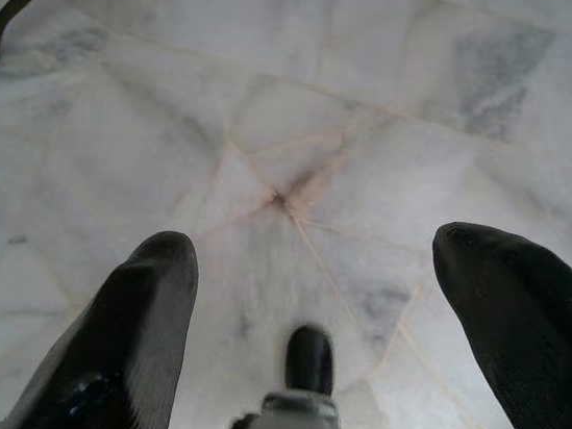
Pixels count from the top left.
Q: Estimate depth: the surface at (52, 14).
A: About 86.0 centimeters
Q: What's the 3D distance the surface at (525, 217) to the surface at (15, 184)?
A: About 93.6 centimeters
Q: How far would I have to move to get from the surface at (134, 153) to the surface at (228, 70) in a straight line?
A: About 24.4 centimeters
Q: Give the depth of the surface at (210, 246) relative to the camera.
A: About 70.7 centimeters
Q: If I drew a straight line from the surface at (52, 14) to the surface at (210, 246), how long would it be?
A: About 62.0 centimeters
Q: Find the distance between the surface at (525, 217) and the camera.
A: About 70.6 centimeters
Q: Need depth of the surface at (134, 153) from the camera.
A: About 78.0 centimeters
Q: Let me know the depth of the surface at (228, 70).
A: About 81.7 centimeters
